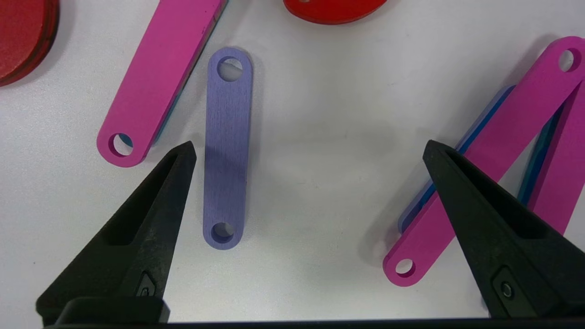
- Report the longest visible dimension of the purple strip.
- My estimate is 8.8 cm.
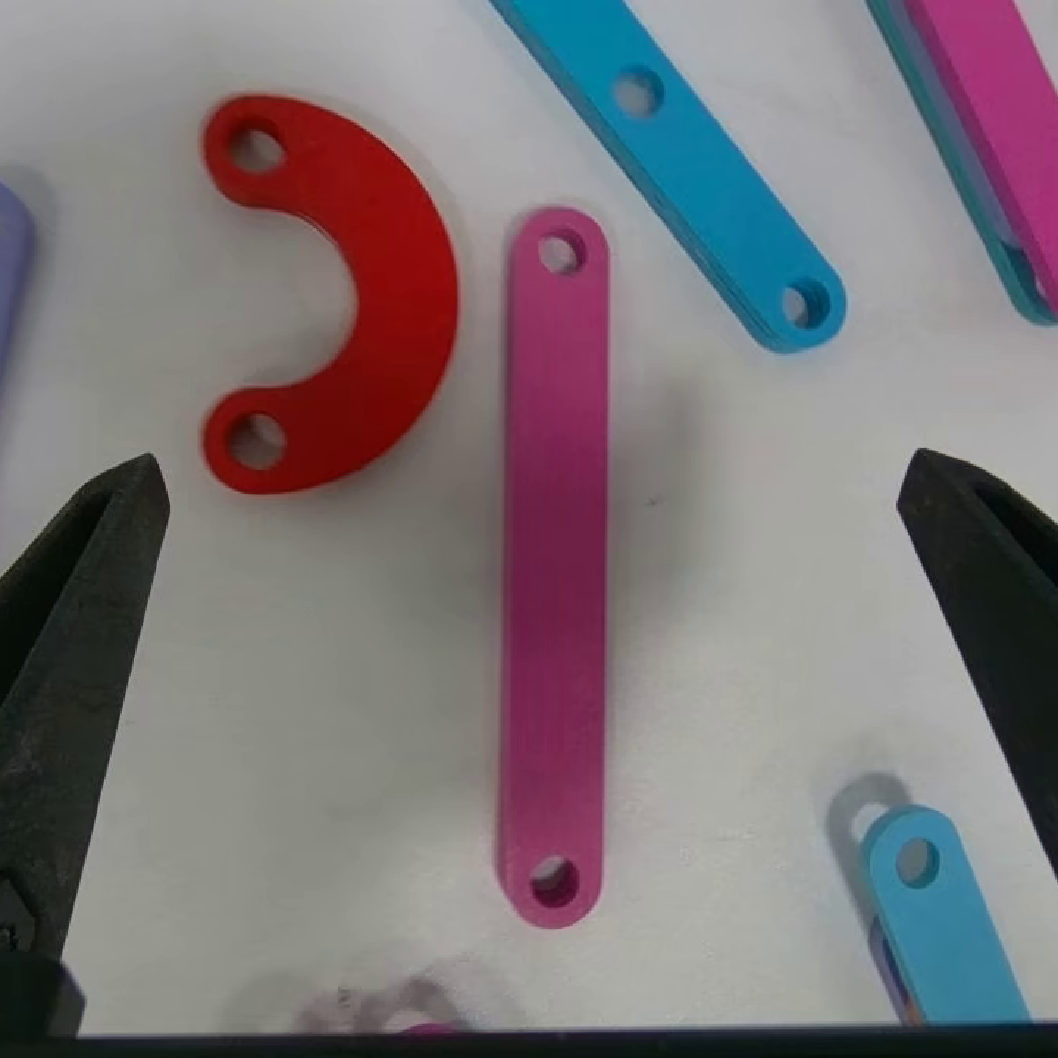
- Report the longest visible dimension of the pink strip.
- My estimate is 13.0 cm.
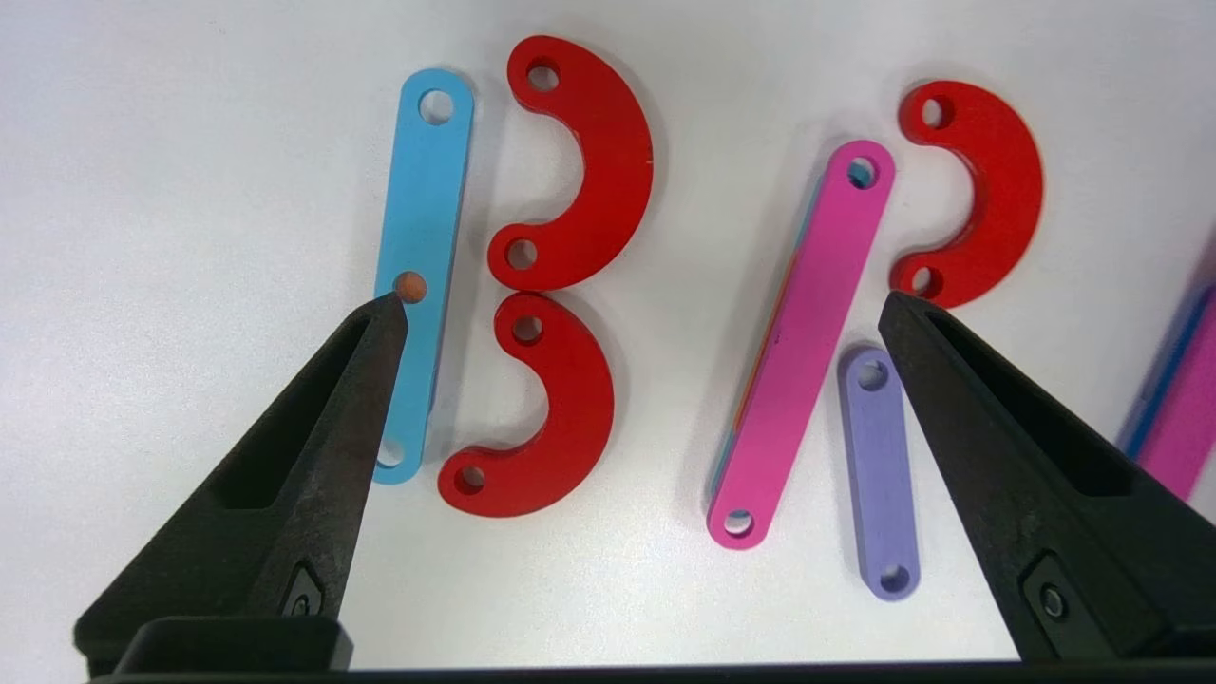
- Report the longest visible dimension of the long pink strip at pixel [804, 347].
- My estimate is 13.2 cm.
